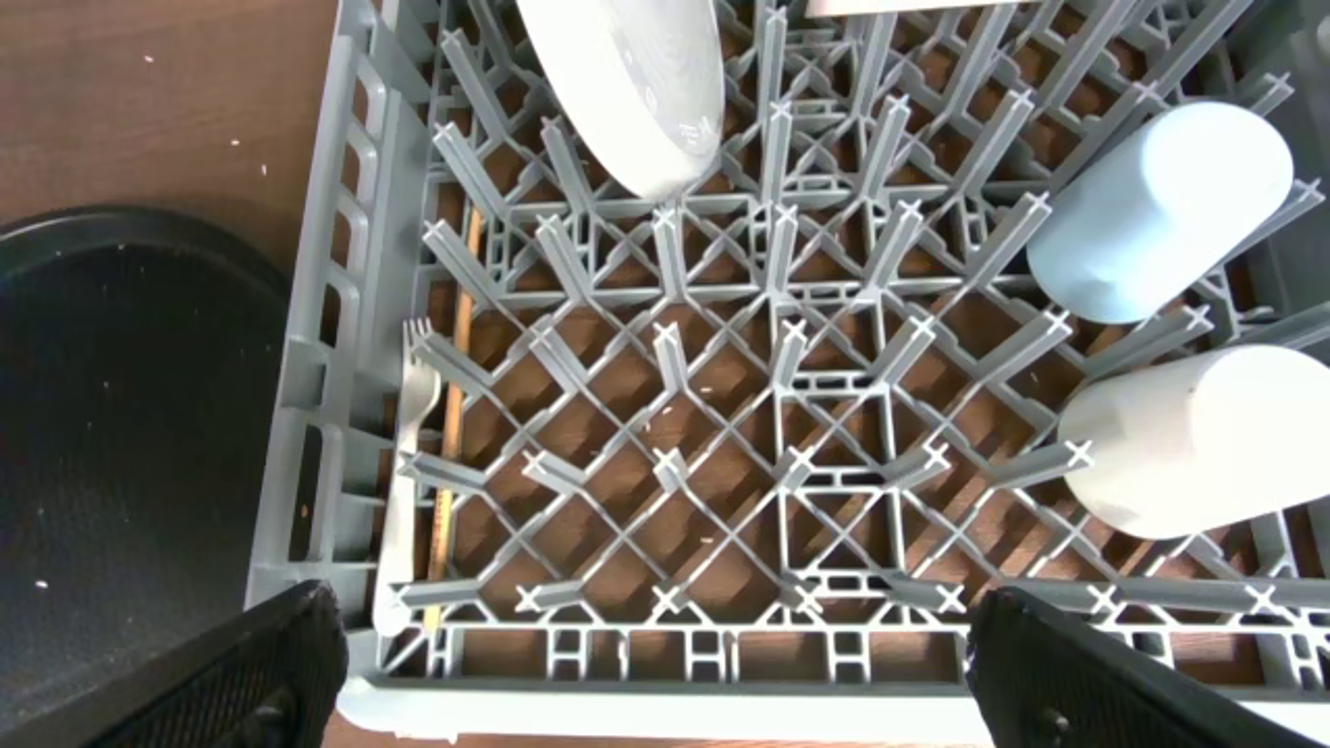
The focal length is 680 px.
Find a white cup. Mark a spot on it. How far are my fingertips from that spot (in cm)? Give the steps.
Where the fingertips would meet: at (657, 620), depth ≈ 9.5 cm
White cup: at (1206, 441), depth ≈ 24.1 cm
Ahead = object depth - fingertip depth = 24.1 - 9.5 = 14.6 cm
Right of the fingertips ≈ 19.7 cm
Down from the fingertips ≈ -1.0 cm
Total distance = sqrt(ahead^2 + right^2 + down^2) = sqrt(14.6^2 + 19.7^2 + (-1.0)^2) = 24.5 cm
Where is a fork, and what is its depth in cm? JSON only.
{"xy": [400, 499], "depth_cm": 34.1}
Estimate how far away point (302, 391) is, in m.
0.295
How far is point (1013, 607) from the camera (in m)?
0.086
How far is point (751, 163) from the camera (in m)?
0.395
